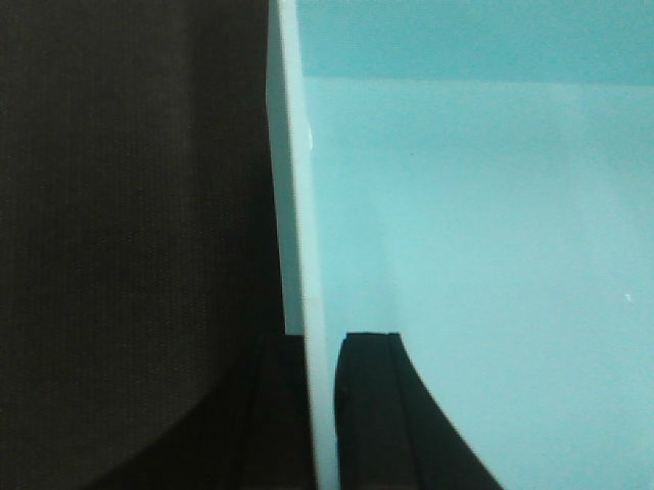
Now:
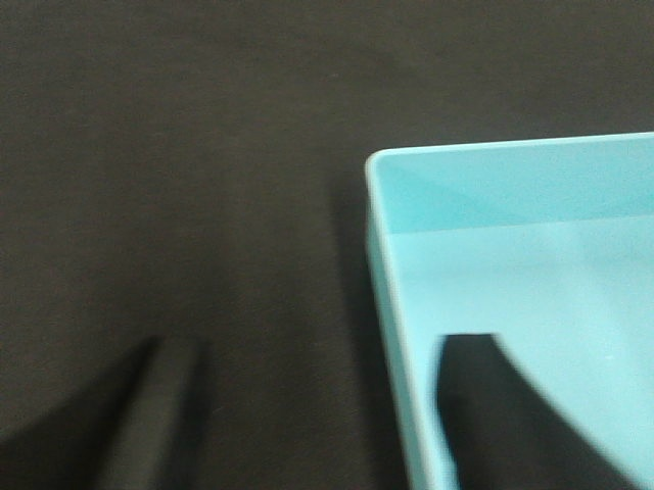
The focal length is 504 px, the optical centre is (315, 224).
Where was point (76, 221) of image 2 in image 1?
out of view
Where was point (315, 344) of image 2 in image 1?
[132, 295]
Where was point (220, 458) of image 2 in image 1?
out of view
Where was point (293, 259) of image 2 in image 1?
[108, 157]
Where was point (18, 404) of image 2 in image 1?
out of view
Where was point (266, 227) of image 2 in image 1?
[64, 99]
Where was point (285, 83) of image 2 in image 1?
out of view
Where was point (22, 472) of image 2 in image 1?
on the gripper
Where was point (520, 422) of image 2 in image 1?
on the gripper
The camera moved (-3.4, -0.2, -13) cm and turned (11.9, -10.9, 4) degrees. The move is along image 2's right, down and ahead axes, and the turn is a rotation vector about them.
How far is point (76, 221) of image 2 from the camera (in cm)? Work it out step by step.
In image 1: out of view, so can't triangulate
Estimated depth: about 38.9 cm
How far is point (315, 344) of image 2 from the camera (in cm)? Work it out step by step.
In image 1: (132, 295)
Lens distortion: small
With the camera's turn undone = (132, 295) rotated by (-11.9, 10.9, -4) degrees = (237, 410)
Shift in x = 237 - 315 = -78 px
Pixels from centre = 237 - 315 = -78 px
Depth = (focal length * move right - pixels from centre * move ahead) / shift = (504 * (-3.4) - (-78) * (-13)) / (-78) = (-1713.6 - 1014) / (-78) = -2727.6 / (-78) = 35.0 cm
